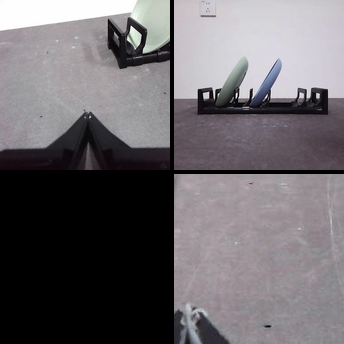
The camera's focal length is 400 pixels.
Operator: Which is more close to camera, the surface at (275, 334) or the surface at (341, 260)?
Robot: The surface at (275, 334).
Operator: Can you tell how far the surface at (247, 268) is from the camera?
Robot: I'd estimate 14.0 inches.
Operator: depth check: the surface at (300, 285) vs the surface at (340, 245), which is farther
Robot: That would be the surface at (340, 245).
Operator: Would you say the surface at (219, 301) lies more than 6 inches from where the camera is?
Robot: Yes
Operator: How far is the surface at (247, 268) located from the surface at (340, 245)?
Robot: My estimate is 3.9 inches.
